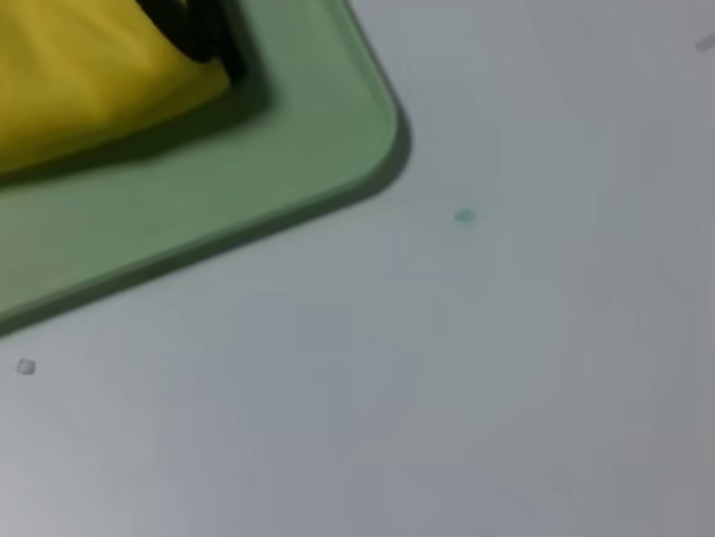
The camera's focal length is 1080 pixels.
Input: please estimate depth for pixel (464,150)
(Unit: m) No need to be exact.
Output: 0.48 m
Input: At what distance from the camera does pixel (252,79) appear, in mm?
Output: 499 mm
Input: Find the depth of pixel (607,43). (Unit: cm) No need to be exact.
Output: 50 cm
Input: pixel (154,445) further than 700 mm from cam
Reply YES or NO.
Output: NO
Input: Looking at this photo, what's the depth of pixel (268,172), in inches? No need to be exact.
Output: 19 in
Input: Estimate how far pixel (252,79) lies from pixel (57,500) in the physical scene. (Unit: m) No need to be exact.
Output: 0.20 m
